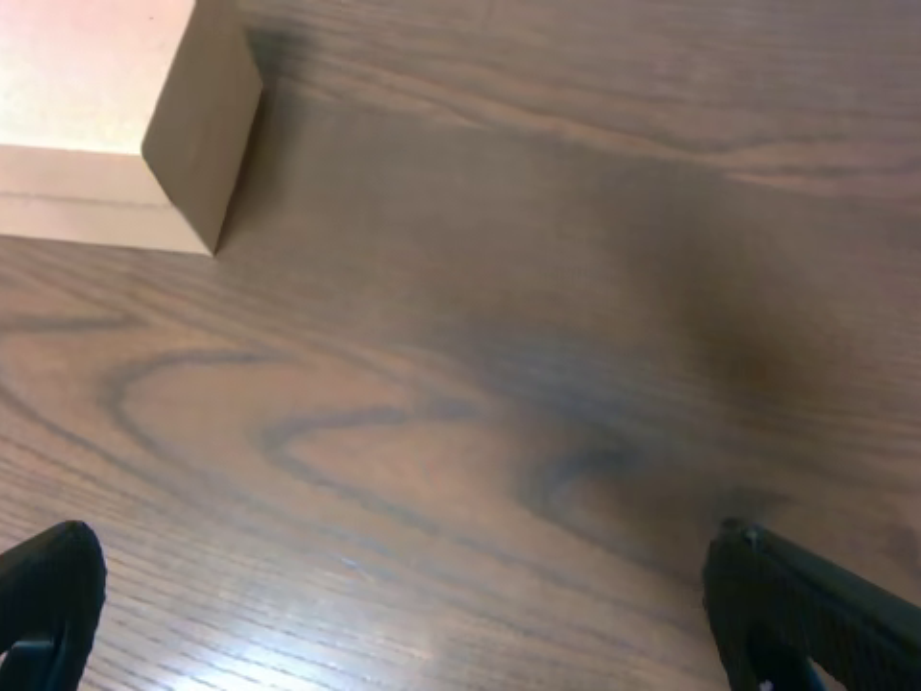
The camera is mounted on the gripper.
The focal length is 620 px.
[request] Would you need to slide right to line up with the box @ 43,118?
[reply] No.
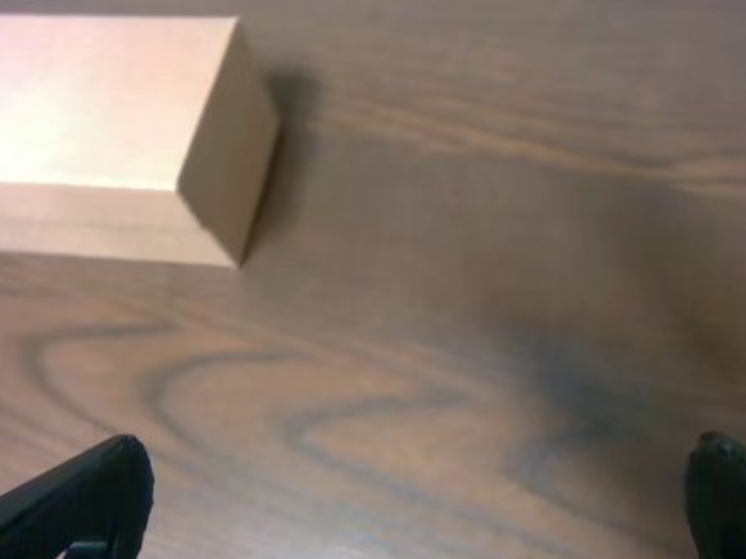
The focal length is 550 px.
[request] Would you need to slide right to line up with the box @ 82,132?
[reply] No.
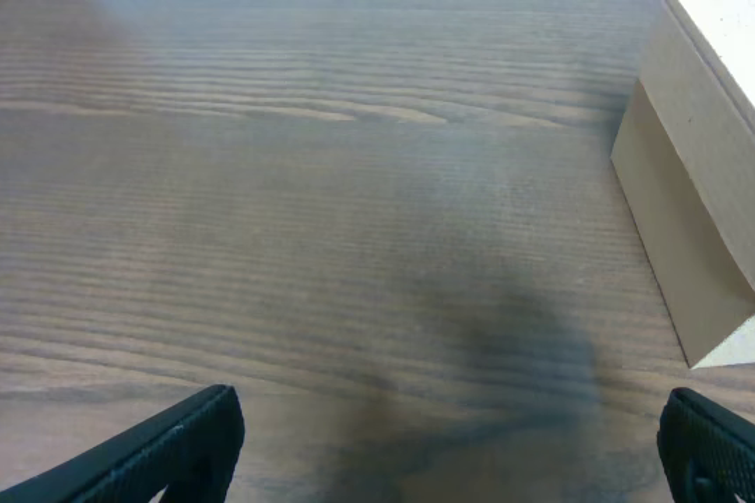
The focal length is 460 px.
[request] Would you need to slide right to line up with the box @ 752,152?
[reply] Yes.
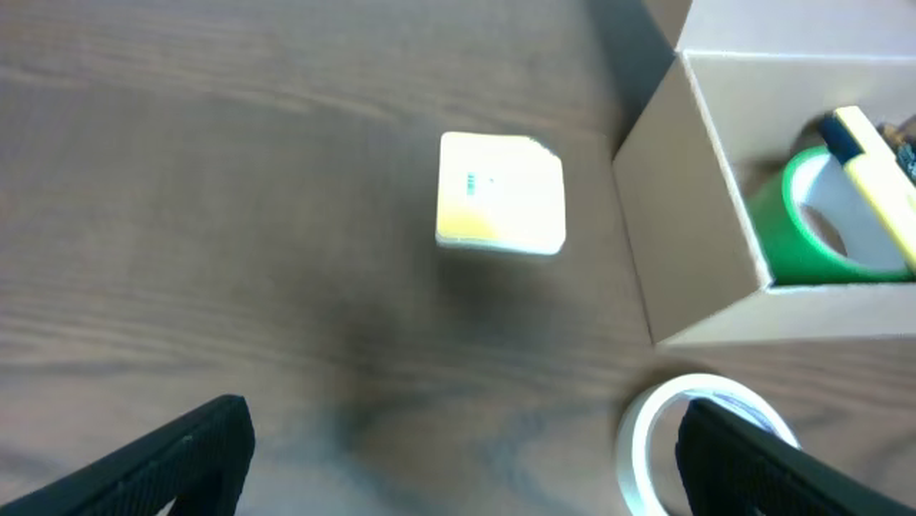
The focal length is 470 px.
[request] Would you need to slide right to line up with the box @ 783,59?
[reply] Yes.
